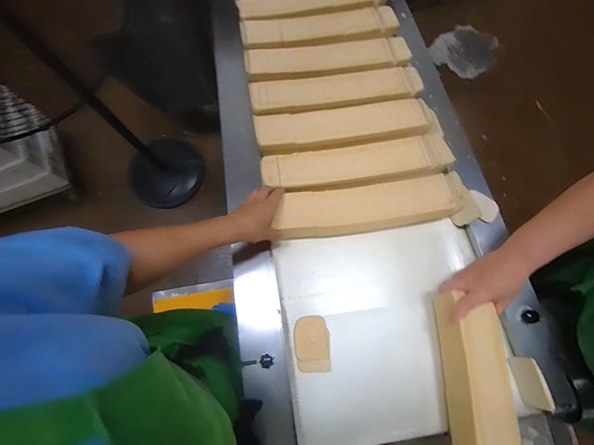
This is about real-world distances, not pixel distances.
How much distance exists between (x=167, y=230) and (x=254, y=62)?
0.504 m

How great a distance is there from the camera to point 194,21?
1189mm

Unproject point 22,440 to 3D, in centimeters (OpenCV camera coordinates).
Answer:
(-14.8, 11.7, 16.1)

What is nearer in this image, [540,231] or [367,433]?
[540,231]

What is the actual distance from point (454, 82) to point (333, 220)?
1.853 metres

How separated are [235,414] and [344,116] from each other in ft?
1.889

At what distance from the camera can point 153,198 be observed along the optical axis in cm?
156.6

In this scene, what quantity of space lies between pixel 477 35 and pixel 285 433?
231.2 centimetres

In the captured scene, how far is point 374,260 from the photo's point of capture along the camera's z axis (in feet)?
1.968

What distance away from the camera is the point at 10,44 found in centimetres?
90.6

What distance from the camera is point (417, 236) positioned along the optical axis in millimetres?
602

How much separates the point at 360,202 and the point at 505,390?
0.371 m

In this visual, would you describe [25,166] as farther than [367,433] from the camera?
Yes

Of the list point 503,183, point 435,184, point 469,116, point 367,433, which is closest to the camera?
point 367,433

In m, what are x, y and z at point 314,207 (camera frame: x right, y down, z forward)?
(0.034, -0.030, 0.585)

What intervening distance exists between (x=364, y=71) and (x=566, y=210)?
1.615 ft

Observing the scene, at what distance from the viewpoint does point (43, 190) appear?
1451 millimetres

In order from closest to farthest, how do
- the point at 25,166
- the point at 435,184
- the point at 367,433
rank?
the point at 367,433
the point at 435,184
the point at 25,166

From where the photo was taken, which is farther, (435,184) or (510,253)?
(435,184)

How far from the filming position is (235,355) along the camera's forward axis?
515mm

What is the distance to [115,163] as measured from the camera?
1.570 metres

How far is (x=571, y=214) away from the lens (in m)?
0.438

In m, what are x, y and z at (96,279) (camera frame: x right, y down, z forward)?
(-0.182, 0.051, 0.271)
